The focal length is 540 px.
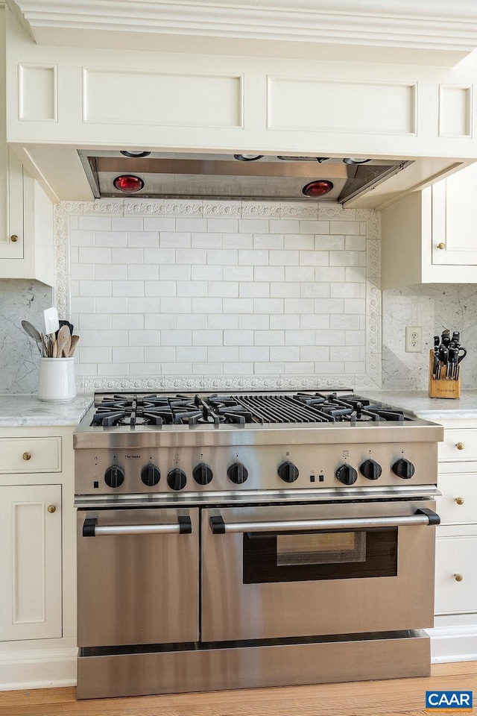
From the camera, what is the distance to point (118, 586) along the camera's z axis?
1835 mm

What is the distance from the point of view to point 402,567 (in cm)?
195

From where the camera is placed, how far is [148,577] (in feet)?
6.04

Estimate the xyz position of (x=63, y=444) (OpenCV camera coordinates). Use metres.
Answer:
(-0.62, 0.31, 1.93)

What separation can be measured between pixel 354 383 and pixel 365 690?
134cm

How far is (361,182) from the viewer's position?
95.4 inches

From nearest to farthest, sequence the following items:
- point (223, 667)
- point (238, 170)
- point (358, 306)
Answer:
point (223, 667) < point (238, 170) < point (358, 306)

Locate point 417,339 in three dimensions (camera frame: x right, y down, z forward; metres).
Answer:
(0.91, -0.09, 2.76)

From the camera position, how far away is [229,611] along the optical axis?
187cm

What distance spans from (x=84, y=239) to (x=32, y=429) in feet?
3.42

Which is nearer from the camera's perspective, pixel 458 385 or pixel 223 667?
pixel 223 667

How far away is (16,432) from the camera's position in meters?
1.90

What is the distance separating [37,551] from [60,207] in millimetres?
1535

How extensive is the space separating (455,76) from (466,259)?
0.74m

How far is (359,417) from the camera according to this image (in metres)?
2.08

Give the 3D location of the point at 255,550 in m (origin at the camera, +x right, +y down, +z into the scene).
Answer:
(0.06, 0.67, 1.88)

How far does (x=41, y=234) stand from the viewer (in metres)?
2.27

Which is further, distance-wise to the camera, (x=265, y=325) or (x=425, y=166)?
(x=265, y=325)

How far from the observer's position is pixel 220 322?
2.65 meters

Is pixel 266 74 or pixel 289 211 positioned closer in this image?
pixel 266 74

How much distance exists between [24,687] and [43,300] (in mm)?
1569

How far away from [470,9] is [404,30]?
0.22 m

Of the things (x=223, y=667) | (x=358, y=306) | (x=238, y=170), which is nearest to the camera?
(x=223, y=667)
